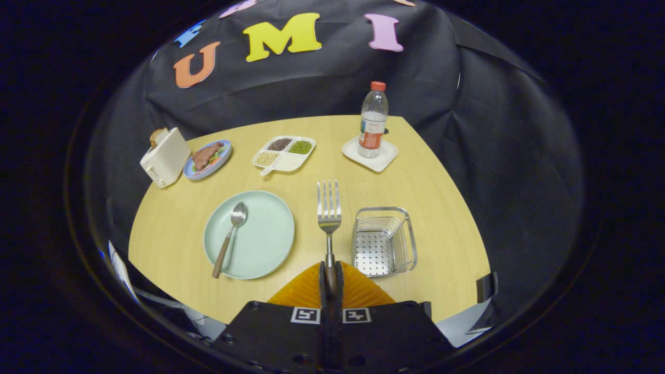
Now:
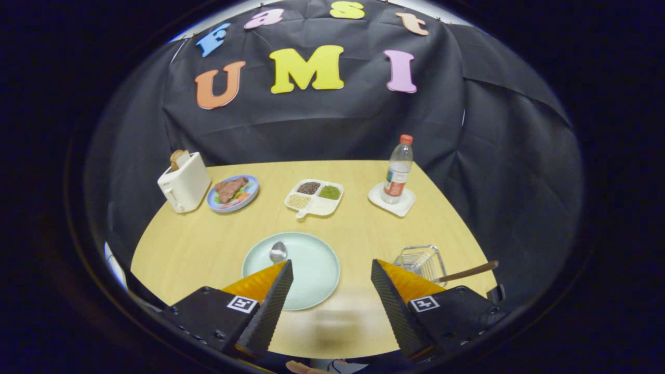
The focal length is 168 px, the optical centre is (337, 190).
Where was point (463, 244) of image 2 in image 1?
[452, 211]
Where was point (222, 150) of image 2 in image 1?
[203, 122]
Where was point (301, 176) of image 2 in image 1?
[274, 134]
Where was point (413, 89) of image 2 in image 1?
[400, 48]
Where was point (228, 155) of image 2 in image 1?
[209, 125]
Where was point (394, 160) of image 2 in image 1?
[367, 109]
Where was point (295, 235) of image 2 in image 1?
[255, 193]
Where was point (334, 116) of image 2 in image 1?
[313, 74]
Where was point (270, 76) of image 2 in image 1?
[245, 48]
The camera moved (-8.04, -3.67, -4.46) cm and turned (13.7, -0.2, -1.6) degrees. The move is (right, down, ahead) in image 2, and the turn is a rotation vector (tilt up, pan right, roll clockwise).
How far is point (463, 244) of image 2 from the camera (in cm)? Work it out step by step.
In image 1: (452, 211)
Lens distortion: too large to triangulate
Estimated depth ≈ 33.7 cm
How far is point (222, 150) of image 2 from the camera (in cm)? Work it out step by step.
In image 1: (203, 122)
Lens distortion: too large to triangulate
Estimated depth ≈ 75.5 cm
